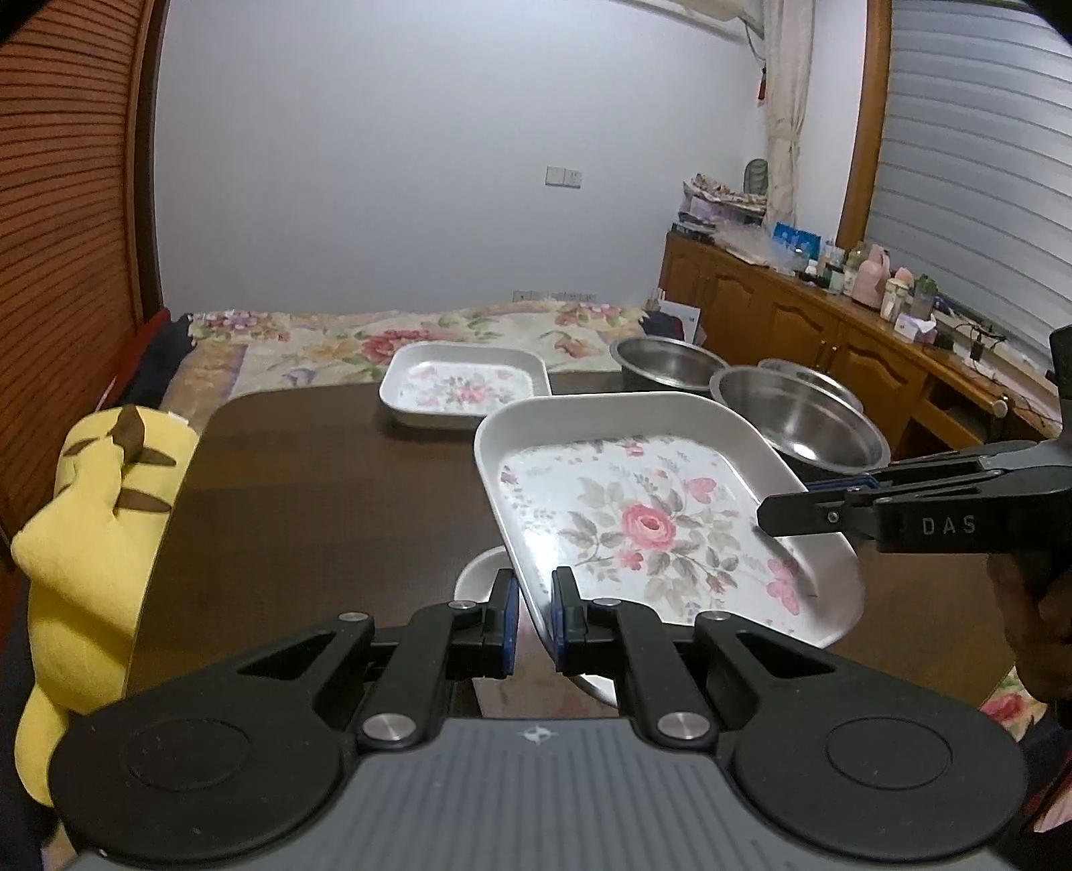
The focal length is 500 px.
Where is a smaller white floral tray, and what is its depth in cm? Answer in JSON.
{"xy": [437, 385], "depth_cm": 45.8}
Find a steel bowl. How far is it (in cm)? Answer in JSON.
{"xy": [660, 352], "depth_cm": 52.7}
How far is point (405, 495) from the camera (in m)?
0.329
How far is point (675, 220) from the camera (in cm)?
221.9
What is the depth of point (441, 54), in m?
1.499
